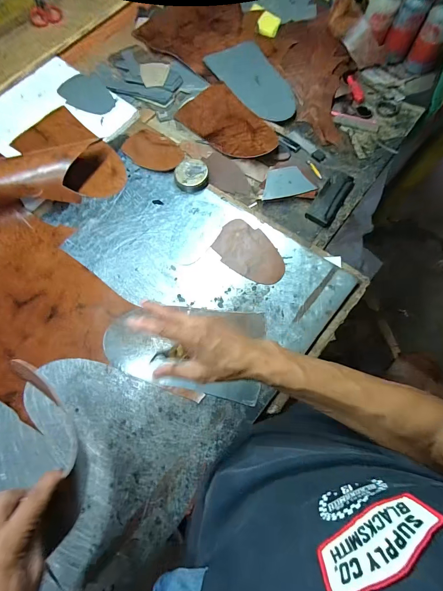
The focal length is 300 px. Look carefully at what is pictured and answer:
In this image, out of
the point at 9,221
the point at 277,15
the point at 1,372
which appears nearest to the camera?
the point at 1,372

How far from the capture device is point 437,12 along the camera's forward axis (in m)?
0.78

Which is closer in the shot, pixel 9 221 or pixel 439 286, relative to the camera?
pixel 9 221

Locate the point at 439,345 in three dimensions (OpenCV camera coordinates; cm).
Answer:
(104.3, 24.3, 148.5)

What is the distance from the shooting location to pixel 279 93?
81.7 centimetres

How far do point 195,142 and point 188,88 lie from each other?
0.635ft

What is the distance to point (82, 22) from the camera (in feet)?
2.72

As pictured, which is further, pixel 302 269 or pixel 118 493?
pixel 302 269

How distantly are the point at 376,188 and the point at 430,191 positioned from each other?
960 millimetres

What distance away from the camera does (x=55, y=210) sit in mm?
660

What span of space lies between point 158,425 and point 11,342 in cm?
32.9

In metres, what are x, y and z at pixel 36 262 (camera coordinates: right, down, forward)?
(-0.395, -0.070, 0.618)

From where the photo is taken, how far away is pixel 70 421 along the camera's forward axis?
19.90 inches

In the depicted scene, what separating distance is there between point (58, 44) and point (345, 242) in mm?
1162

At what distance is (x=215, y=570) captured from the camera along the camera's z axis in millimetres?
268

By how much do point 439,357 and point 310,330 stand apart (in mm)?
1292

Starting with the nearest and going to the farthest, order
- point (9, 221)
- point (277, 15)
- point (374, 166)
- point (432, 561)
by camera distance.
point (432, 561) < point (9, 221) < point (374, 166) < point (277, 15)

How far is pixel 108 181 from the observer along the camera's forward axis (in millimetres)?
703

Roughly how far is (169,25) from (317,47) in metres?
0.45

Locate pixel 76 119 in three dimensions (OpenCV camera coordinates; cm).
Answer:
(-36.0, -43.7, 73.0)

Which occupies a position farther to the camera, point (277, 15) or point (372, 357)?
point (372, 357)

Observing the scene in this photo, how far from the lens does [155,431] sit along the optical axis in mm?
503

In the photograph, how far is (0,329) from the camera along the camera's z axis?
56.6cm
